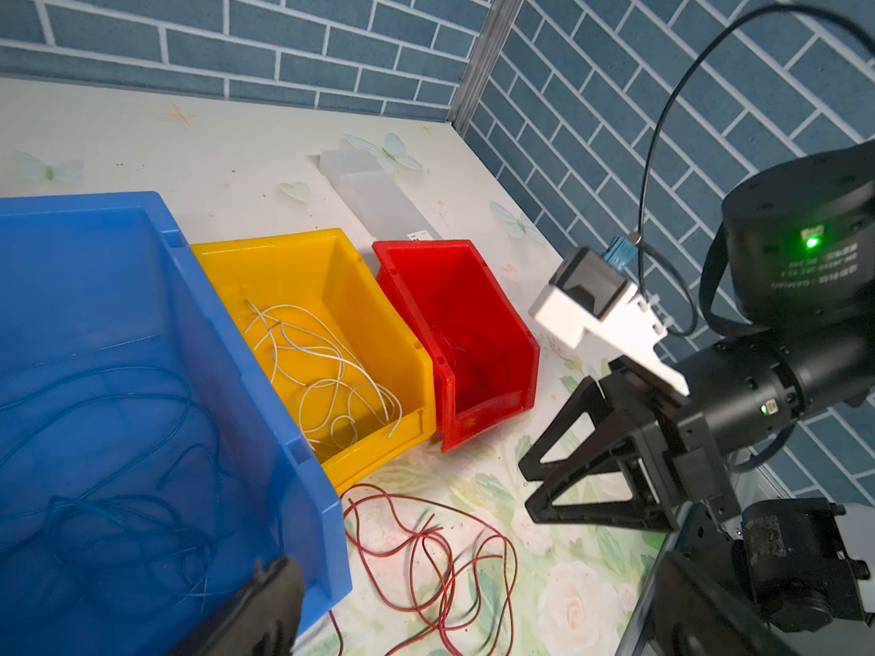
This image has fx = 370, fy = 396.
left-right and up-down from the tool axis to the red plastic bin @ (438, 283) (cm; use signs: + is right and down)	(-4.2, 3.4)
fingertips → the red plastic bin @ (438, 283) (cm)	33.9
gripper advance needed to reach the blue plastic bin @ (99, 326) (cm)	15.7
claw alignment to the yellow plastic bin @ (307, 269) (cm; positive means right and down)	(-14.3, -0.5)
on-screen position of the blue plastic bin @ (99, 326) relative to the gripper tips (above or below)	above
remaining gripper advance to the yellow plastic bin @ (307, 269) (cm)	24.5
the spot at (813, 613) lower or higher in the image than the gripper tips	lower
